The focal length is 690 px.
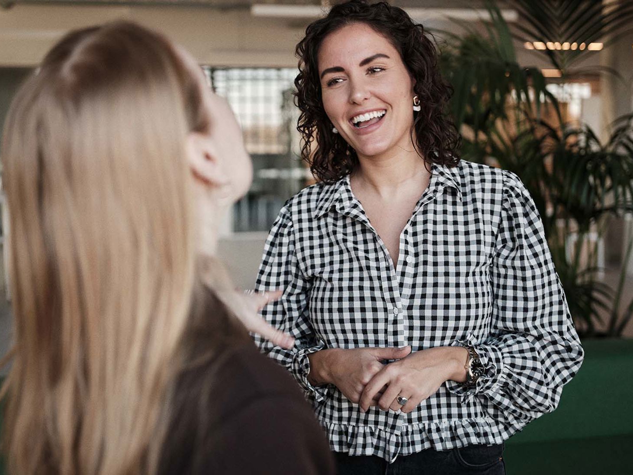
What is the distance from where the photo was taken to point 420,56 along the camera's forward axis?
144 cm

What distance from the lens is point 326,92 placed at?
1.43 meters

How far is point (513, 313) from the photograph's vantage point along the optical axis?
4.26ft

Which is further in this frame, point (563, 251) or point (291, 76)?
point (291, 76)

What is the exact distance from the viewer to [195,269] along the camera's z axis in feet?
2.22

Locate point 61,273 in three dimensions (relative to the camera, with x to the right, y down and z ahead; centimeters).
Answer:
(-23, 3, 63)

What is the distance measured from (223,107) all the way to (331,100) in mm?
710

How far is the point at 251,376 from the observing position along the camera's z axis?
0.61 metres

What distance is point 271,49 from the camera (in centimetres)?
1018

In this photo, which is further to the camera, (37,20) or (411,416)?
(37,20)

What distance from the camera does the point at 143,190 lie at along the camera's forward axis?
626mm

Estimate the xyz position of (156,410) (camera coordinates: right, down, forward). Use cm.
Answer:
(-14, 16, 62)

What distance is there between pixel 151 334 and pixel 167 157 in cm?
16

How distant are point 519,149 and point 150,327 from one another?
2868 millimetres

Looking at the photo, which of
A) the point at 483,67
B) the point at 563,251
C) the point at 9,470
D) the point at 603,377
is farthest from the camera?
the point at 563,251

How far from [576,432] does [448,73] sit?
1456mm

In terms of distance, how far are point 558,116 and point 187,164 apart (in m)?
2.61

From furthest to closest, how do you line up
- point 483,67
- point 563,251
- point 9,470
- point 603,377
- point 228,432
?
point 563,251, point 483,67, point 603,377, point 9,470, point 228,432

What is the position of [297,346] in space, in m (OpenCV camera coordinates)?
(-0.04, 0.22, 1.41)

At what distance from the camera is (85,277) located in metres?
0.63

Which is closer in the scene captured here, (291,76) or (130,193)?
(130,193)

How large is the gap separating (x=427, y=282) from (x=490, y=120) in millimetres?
2124

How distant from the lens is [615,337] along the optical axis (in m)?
3.32
